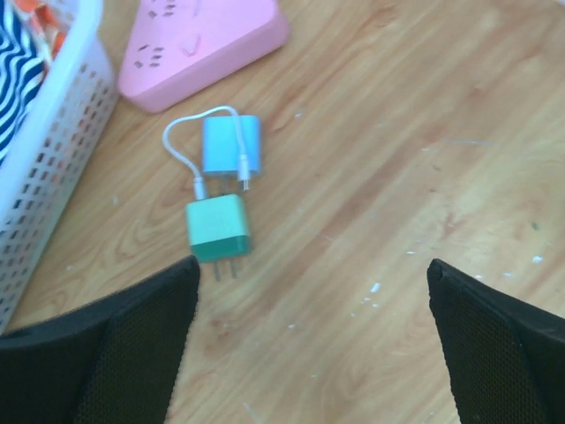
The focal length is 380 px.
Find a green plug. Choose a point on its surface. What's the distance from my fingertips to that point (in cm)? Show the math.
Where the fingertips would meet: pixel (312, 263), depth ≈ 14.9 cm
Green plug: pixel (219, 231), depth ≈ 27.4 cm
Ahead = object depth − fingertip depth = 27.4 − 14.9 = 12.5 cm
Right of the fingertips ≈ -6.8 cm
Down from the fingertips ≈ -0.7 cm
Distance = √(ahead² + right² + down²) = √(12.5² + (-6.8)² + (-0.7)²) = 14.2 cm
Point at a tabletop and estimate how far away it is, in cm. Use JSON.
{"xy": [463, 132], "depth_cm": 30.4}
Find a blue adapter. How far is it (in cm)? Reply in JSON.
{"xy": [230, 144], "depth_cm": 28.1}
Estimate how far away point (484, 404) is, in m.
0.098
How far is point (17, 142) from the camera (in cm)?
20.4
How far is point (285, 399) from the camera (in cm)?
28.4
